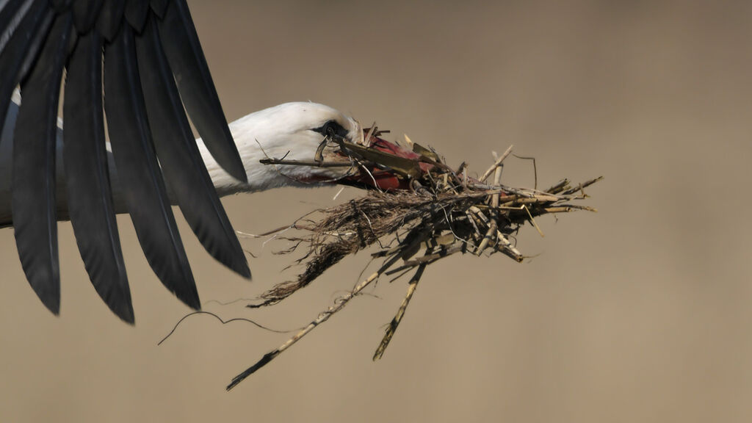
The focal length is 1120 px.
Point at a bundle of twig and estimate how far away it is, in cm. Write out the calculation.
Position in the image: (413, 227)
Opposite edges: (254, 305), (600, 178)
Size in pixels = sqrt((600 - 254)**2 + (305 - 178)**2) = 369 px
True size ~ 29.0 cm
Depth = focal length * true size / size in pixels = 1120 * 29.0 / 369 = 88.0 cm
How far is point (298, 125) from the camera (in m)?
0.949
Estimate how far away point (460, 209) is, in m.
0.873
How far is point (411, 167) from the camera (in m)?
0.895
